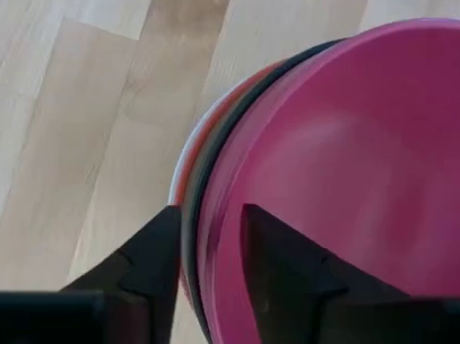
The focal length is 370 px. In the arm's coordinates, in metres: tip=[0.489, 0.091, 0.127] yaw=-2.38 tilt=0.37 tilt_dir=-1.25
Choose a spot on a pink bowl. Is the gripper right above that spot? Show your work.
Pink bowl: pixel (380, 149)
Spot straight below the gripper: (212, 221)
Error right in the picture ≈ 0.089 m
Error up in the picture ≈ 0.022 m
Picture right, in the arm's axes = (cos(yaw), sin(yaw)) = (cos(-2.38), sin(-2.38)) = (-0.724, -0.690)
Picture up, in the arm's axes = (-sin(yaw), cos(yaw)) = (0.690, -0.724)
Move = error right × picture right + error up × picture up = 0.089 × (-0.724, -0.690) + 0.022 × (0.690, -0.724) = (-0.049, -0.077) m
New position = tip + move = (0.489, 0.091) + (-0.049, -0.077) = (0.440, 0.014) m
Length of the move = √((-0.049)² + (-0.077)²) = 0.091 m
Lined up (within 0.02 m)? 0.091 ≥ 0.02, so no
